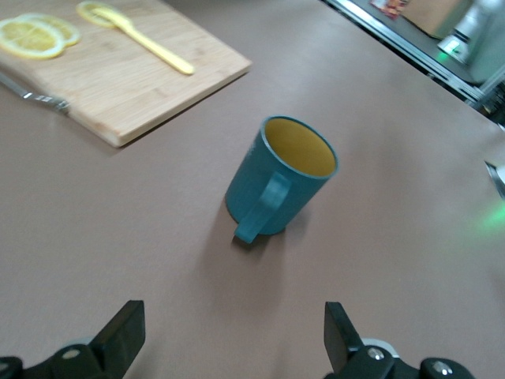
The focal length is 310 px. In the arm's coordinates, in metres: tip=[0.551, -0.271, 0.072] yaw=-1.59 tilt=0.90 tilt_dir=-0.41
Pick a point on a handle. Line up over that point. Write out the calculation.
Handle: pixel (272, 197)
Going straight down, the gripper lands at: (194, 346)
Gap right in the picture ≈ 0.032 m
Gap up in the picture ≈ 0.096 m
Picture right, in the arm's axes = (cos(yaw), sin(yaw)) = (cos(-1.59), sin(-1.59)) = (-0.019, -1.000)
Picture up, in the arm's axes = (-sin(yaw), cos(yaw)) = (1.000, -0.019)
Move = gap right × picture right + gap up × picture up = 0.032 × (-0.019, -1.000) + 0.096 × (1.000, -0.019) = (0.095, -0.034) m
Target = tip + move = (0.551, -0.271) + (0.095, -0.034) = (0.646, -0.305) m
Length of the move = √(0.095² + (-0.034)²) = 0.101 m
Lined up already (within 0.02 m)? 0.101 ≥ 0.02, so no
